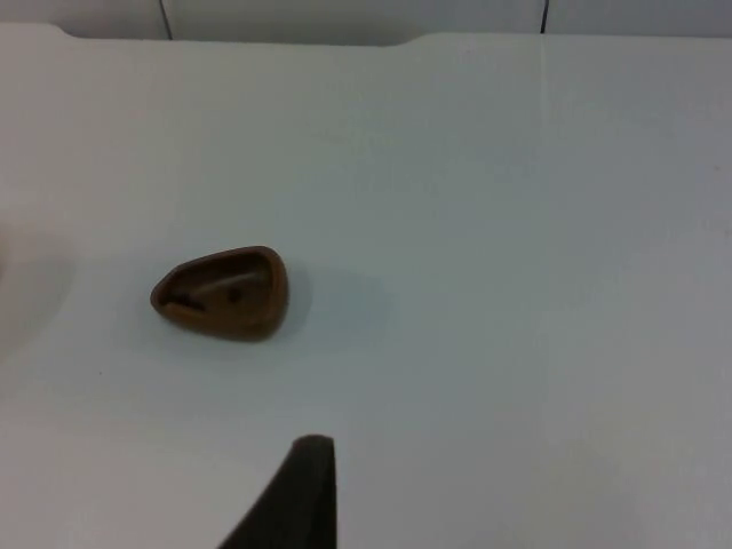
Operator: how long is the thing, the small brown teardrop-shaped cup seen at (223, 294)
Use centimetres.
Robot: 9.7 cm
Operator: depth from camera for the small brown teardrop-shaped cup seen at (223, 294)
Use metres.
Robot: 0.499 m
